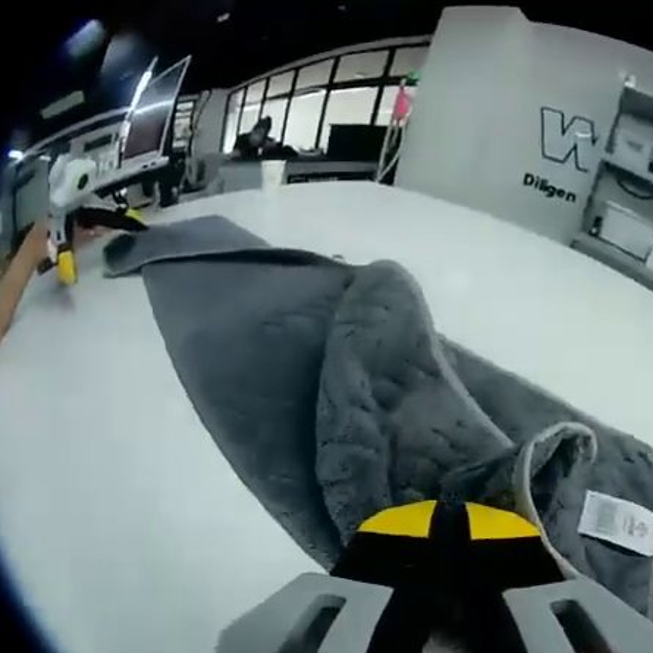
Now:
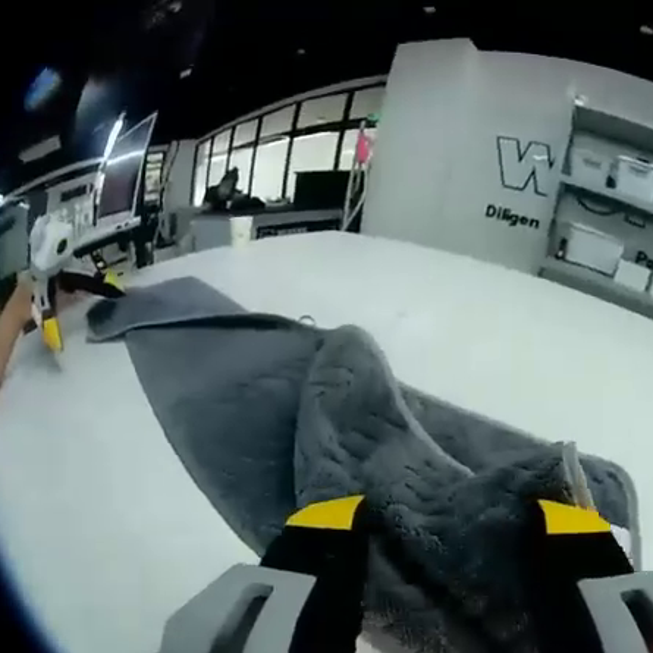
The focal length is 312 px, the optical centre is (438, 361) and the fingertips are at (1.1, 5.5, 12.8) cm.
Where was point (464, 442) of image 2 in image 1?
[498, 401]
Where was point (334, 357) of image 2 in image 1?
[367, 295]
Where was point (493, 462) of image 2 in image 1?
[528, 426]
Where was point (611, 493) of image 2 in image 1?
[642, 474]
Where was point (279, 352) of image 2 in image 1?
[305, 290]
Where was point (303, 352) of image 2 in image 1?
[331, 290]
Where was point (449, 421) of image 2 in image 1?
[483, 378]
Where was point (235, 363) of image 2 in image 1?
[257, 299]
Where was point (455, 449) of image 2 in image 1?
[490, 407]
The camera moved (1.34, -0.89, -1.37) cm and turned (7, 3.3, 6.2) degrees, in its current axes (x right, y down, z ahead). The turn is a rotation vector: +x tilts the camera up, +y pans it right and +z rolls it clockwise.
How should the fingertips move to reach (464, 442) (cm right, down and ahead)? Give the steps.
Same point in image 1: (498, 401)
Lens distortion: small
Corrected for the turn = (498, 401) rotated by (-7, -3.3, -6.2) degrees = (487, 434)
Disparity in x = 487 - 464 = 23 px
Pixels from centre = 487 - 438 = 49 px
Depth = (focal length * move right - pixels from centre * move ahead) / disparity = (312 * 1.34 - 49 * (-1.37)) / 23 = (418.08 - (-67.13)) / 23 = 485.21 / 23 = 21.1 cm
Right of the camera = (x - centre x) * depth / focal length = (464 - 438) * 21.1 / 312 = 1.8 cm
Down from the camera = (y - centre y) * depth / focal length = (442 - 361) * 21.1 / 312 = 5.5 cm
Offset = (right, down, depth) - fingertips = (1.8, 5.5, 21.1) - (1.1, 5.5, 12.8) = (0.7, 0.0, 8.3) cm
Between the fingers? no
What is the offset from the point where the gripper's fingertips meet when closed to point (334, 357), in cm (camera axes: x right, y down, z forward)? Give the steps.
Same point in image 1: (367, 295)
Lens distortion: too large to triangulate
Depth by eye ≈ 18.0 cm
Right of the camera ≈ -6.3 cm
Down from the camera ≈ -0.2 cm
Offset = (right, down, depth) - fingertips = (-6.3, -0.2, 18.0) - (1.1, 5.5, 12.8) = (-7.4, -5.7, 5.2) cm
Between the fingers? no
